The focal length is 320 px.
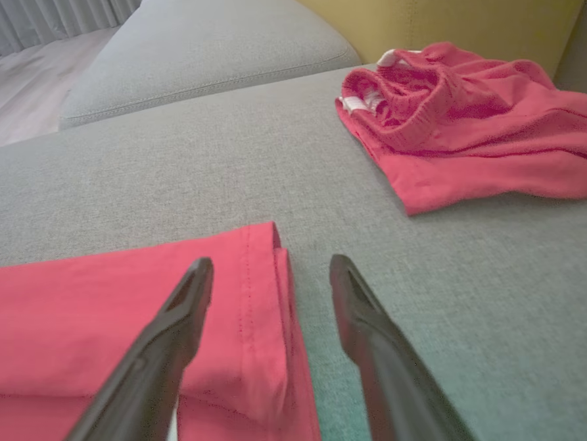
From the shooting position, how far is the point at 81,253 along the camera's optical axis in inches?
7.45

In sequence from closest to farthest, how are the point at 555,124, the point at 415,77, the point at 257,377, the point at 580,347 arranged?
the point at 257,377
the point at 580,347
the point at 555,124
the point at 415,77

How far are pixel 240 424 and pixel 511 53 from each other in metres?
0.647

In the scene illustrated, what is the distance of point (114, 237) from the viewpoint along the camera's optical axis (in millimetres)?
198

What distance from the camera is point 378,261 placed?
175mm

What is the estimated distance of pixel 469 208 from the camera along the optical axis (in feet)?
0.646

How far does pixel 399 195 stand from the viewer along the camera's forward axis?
7.69 inches

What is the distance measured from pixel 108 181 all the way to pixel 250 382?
0.669 ft

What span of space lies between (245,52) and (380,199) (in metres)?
0.466

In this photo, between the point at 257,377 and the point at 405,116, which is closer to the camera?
the point at 257,377

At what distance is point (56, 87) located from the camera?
184.1cm

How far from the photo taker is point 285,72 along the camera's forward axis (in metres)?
0.545

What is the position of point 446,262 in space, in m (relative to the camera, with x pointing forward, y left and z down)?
(0.173, -0.079, 0.022)

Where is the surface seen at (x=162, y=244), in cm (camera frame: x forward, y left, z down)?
(18.3, 7.7, 1.4)

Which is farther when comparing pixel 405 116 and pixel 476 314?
pixel 405 116

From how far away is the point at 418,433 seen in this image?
0.056m

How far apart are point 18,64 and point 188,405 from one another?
357.5cm
